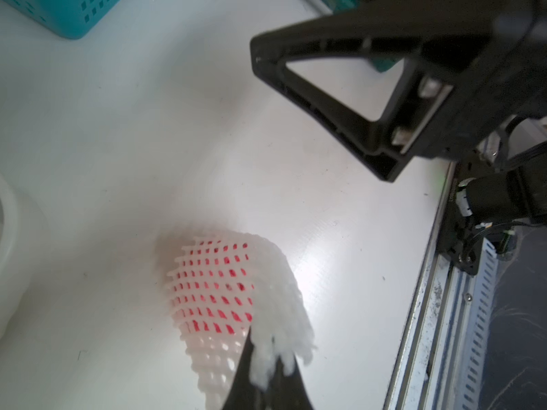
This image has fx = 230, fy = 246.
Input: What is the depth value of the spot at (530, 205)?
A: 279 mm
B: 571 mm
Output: A
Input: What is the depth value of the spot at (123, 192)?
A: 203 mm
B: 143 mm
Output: A
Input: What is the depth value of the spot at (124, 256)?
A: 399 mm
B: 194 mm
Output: B
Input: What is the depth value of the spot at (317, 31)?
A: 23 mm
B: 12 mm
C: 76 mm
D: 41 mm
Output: C
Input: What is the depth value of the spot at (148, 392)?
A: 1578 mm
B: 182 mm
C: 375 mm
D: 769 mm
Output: B
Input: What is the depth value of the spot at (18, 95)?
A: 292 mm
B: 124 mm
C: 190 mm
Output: C
